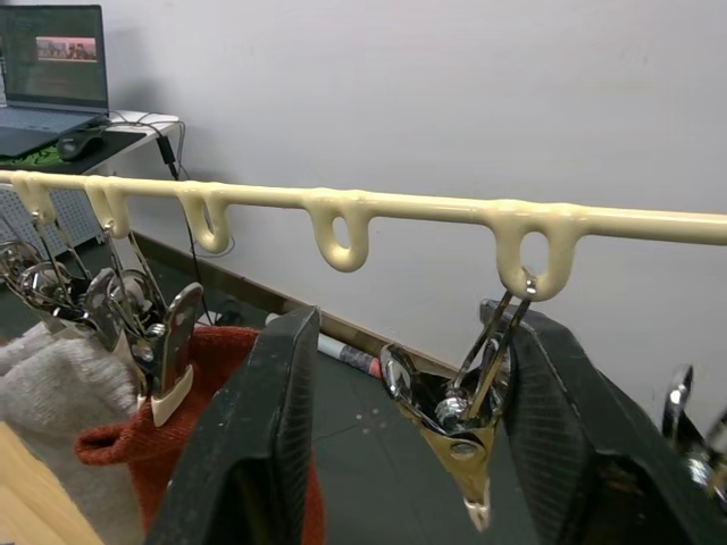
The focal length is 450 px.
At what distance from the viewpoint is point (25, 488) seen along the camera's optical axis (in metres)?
0.316

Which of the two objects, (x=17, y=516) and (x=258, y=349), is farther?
(x=17, y=516)

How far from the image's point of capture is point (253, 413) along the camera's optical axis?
6.4cm

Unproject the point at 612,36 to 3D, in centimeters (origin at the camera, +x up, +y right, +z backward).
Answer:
(33.1, 34.9, -62.1)

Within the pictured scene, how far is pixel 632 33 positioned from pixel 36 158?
41.69 inches

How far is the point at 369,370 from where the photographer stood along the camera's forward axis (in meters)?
1.095

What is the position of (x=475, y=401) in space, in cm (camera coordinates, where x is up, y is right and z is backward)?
(-2.6, 2.2, -8.9)

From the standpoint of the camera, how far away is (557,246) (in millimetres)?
85

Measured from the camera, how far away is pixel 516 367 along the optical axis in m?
0.085

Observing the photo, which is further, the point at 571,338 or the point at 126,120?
the point at 126,120

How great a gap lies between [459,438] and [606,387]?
0.035m

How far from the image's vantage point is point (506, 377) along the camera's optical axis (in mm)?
93

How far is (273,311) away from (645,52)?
1014 millimetres

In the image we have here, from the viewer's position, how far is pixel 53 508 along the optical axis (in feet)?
0.999

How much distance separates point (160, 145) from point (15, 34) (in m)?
0.436

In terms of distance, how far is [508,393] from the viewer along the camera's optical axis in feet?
0.289

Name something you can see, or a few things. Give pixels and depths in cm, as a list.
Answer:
- free clip (460, 427): 9.4 cm

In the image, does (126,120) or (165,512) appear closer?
(165,512)
